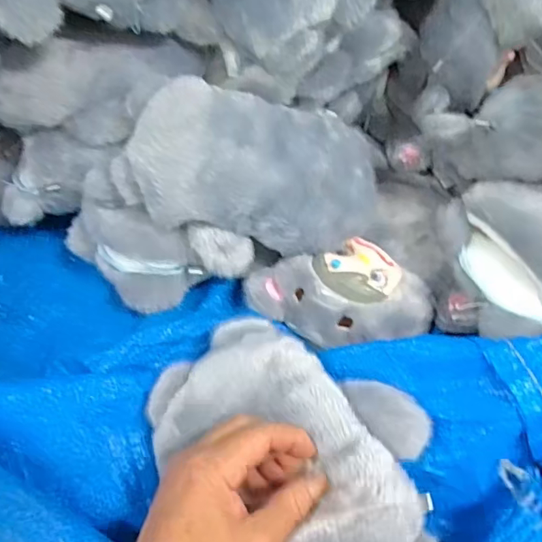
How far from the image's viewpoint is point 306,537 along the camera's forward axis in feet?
0.845

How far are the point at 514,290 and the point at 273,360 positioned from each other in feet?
0.543

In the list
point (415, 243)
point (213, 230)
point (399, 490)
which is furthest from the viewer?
point (415, 243)

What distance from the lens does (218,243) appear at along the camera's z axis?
14.37 inches

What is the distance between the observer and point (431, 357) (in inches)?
12.36

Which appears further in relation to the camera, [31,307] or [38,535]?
[31,307]

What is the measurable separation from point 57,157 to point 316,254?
0.211m

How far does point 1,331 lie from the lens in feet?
1.237

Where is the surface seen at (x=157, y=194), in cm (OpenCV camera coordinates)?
(-7.7, -5.2, 34.8)

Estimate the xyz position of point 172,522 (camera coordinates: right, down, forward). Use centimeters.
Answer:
(-4.8, 12.2, 24.8)

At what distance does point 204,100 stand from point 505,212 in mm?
217

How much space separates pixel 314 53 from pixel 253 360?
21.5 cm

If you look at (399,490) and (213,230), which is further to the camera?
(213,230)

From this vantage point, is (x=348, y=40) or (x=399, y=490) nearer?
(x=399, y=490)

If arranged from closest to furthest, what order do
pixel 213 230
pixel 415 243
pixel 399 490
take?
pixel 399 490
pixel 213 230
pixel 415 243

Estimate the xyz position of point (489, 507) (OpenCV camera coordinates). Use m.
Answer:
(0.136, 0.148, 0.320)

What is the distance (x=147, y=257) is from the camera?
0.368m

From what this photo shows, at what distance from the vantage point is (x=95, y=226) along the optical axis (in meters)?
0.383

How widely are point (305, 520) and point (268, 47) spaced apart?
1.001ft

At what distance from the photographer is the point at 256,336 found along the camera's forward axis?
331 mm

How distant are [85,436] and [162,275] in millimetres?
124

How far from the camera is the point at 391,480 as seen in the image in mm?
270

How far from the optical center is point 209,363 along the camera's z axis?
32.2cm
